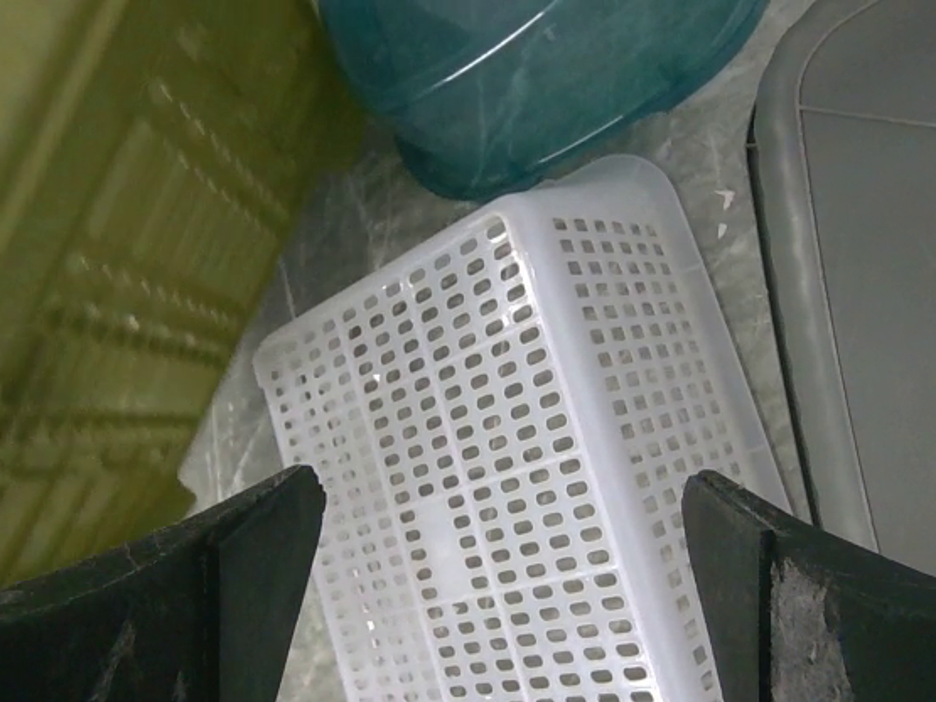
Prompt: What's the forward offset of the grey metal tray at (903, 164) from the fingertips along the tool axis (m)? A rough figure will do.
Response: 0.14 metres from the fingertips.

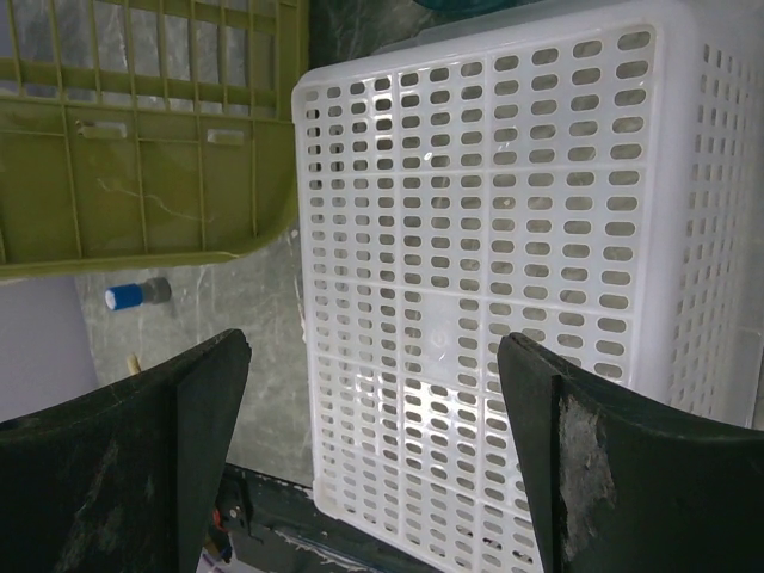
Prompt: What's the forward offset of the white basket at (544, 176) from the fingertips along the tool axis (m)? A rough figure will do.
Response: 0.07 metres from the fingertips.

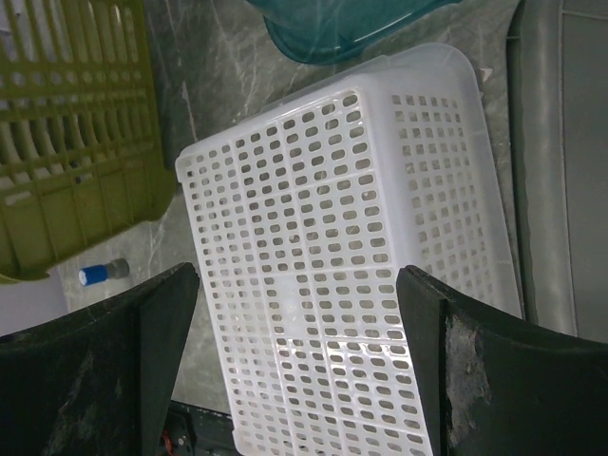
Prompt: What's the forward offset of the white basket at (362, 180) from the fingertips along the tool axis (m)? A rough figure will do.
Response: 0.08 metres from the fingertips.

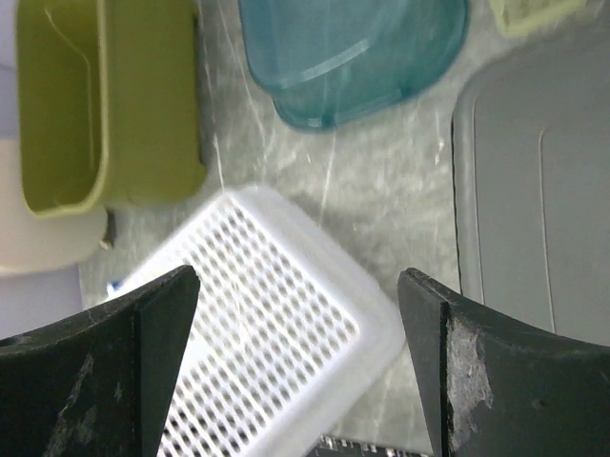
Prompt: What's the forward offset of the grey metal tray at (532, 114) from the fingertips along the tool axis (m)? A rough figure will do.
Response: 0.16 metres from the fingertips.

